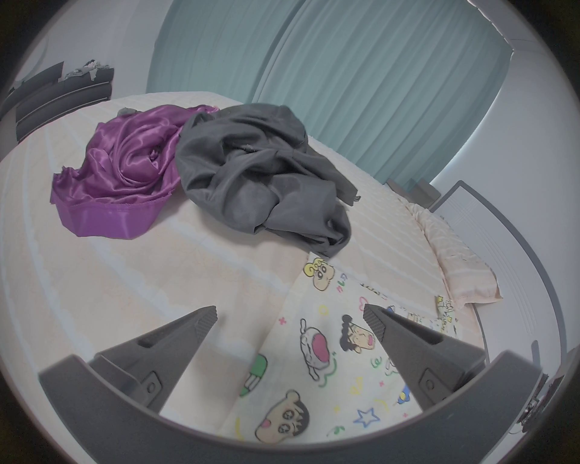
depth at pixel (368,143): 1.115 m
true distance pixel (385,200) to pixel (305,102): 1.001 m
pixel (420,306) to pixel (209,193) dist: 0.426 m
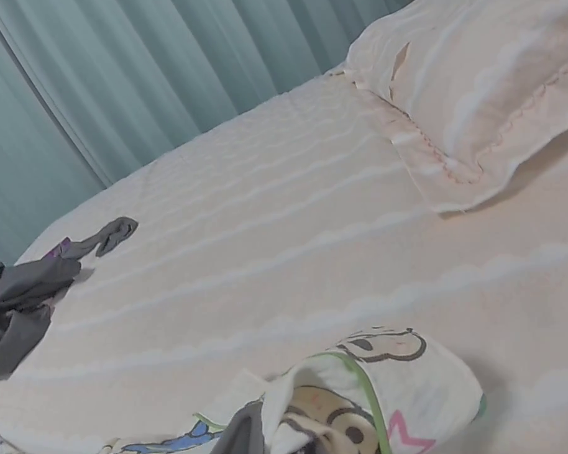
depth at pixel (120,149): 1.498 m
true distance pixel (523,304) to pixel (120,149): 1.710 m
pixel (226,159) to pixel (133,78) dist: 1.043 m
